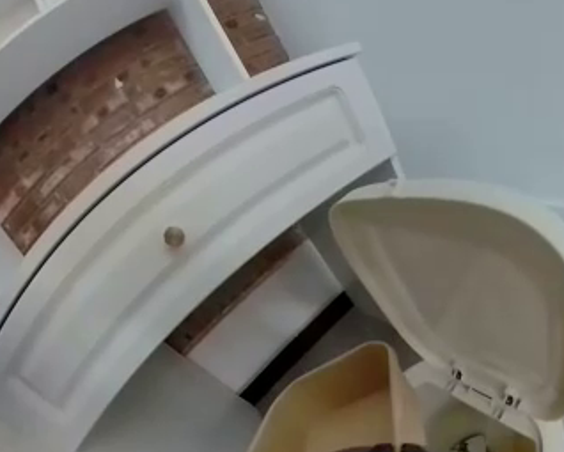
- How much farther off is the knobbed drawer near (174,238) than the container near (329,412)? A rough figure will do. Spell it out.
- One hundred eleven millimetres
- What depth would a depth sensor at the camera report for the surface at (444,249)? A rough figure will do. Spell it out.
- One hundred twenty-eight millimetres
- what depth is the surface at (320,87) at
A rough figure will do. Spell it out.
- Three hundred forty millimetres
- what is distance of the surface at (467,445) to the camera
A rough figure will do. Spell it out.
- Two hundred ninety-three millimetres
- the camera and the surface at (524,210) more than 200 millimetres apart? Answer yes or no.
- No
